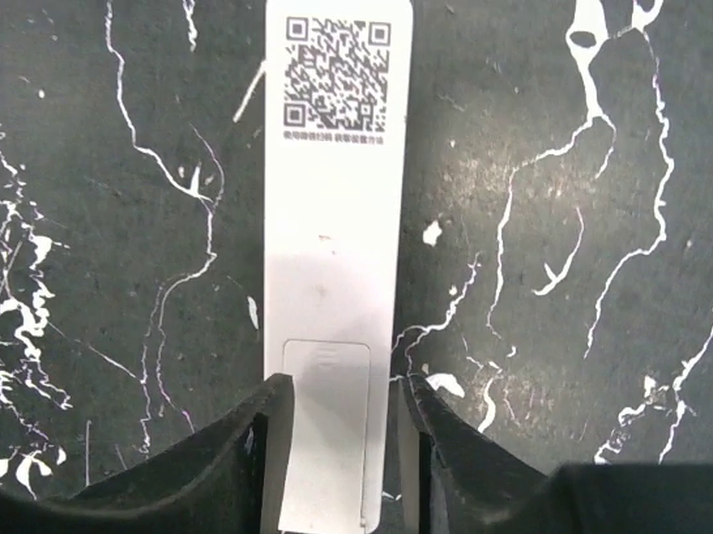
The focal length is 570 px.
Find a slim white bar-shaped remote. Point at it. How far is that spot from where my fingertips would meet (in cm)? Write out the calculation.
Where the fingertips would meet: pixel (341, 386), depth ≈ 14.9 cm
Slim white bar-shaped remote: pixel (337, 39), depth ≈ 13.0 cm
Ahead = object depth - fingertip depth = 13.0 - 14.9 = -1.9 cm
Right of the fingertips ≈ 0.0 cm
Down from the fingertips ≈ -8.2 cm
Straight-line distance = sqrt(ahead^2 + right^2 + down^2) = sqrt((-1.9)^2 + 0.0^2 + (-8.2)^2) = 8.4 cm
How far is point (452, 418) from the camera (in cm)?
10.9
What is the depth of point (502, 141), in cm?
16.0
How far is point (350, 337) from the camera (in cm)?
15.5
